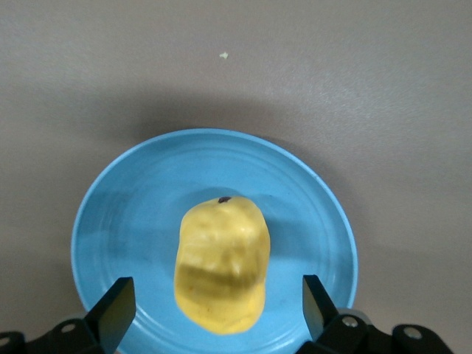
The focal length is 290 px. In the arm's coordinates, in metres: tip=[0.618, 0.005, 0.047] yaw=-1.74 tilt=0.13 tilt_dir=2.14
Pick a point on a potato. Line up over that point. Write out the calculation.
Potato: at (220, 265)
Going straight down, the gripper lands at: (218, 282)
Error right in the picture: about 0.002 m
Error up in the picture: about 0.011 m
Picture right, in the arm's axes = (cos(yaw), sin(yaw)) = (cos(-1.74), sin(-1.74)) = (-0.168, -0.986)
Picture up, in the arm's axes = (-sin(yaw), cos(yaw)) = (0.986, -0.168)
Move = error right * picture right + error up * picture up = 0.002 * (-0.168, -0.986) + 0.011 * (0.986, -0.168) = (0.011, -0.004) m
Target = tip + move = (0.618, 0.005) + (0.011, -0.004) = (0.629, 0.001) m
Distance to move = sqrt(0.011^2 + (-0.004)^2) = 0.012 m
Lined up to begin with (within 0.02 m)? 0.012 < 0.02, so yes
